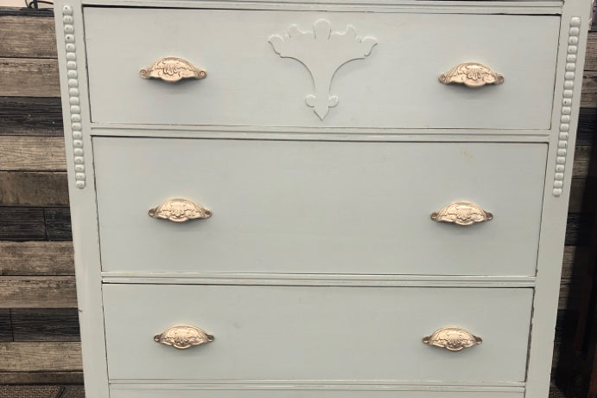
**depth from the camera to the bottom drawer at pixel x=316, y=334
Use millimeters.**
roughly 1658 mm

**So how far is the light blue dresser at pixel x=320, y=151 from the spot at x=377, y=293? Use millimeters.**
roughly 277 mm

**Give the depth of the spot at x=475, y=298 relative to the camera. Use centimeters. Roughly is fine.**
roughly 165 cm

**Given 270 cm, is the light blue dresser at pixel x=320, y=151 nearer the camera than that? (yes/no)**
yes

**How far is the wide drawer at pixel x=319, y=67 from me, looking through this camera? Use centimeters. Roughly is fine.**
roughly 153 cm

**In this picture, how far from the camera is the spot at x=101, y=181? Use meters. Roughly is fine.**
roughly 1.57 m

